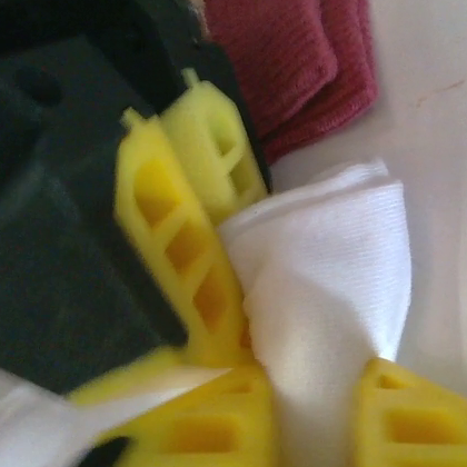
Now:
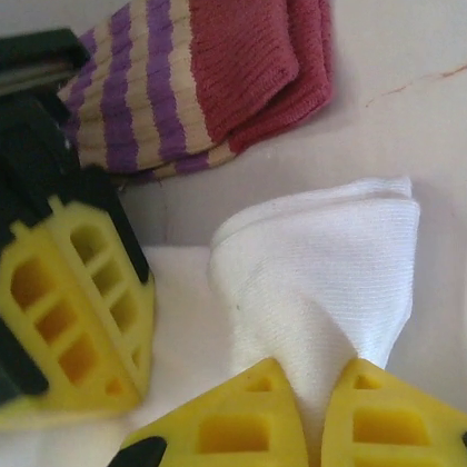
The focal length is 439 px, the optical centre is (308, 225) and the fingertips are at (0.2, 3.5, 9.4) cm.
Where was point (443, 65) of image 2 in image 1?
out of view
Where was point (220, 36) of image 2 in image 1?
[241, 28]
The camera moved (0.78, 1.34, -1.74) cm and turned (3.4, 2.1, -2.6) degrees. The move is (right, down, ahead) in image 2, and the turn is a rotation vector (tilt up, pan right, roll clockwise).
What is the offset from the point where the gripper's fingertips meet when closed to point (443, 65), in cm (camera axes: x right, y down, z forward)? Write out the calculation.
Match in image 1: out of view, so can't triangulate
Depth by eye ≈ 12.8 cm
Right of the camera = (x - centre x) · depth / focal length = (443 - 308) · 12.8 / 439 = 3.9 cm
Down from the camera = (y - centre y) · depth / focal length = (65 - 225) · 12.8 / 439 = -4.7 cm
From the fingertips = (right, down, depth) - fingertips = (3.9, -4.7, 12.8) - (0.2, 3.5, 9.4) = (3.7, -8.2, 3.4) cm
Would the fingertips close on that exact spot? no
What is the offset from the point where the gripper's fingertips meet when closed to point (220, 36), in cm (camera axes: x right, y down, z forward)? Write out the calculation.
Match in image 1: (241, 28)
Lens distortion: small, but the parallax is too slight for a reliable depth
Depth by eye ≈ 14.8 cm
Right of the camera = (x - centre x) · depth / focal length = (220 - 308) · 14.8 / 439 = -3.0 cm
Down from the camera = (y - centre y) · depth / focal length = (36 - 225) · 14.8 / 439 = -6.4 cm
From the fingertips = (right, down, depth) - fingertips = (-3.0, -6.4, 14.8) - (0.2, 3.5, 9.4) = (-3.2, -9.9, 5.4) cm
Would the fingertips close on that exact spot? no
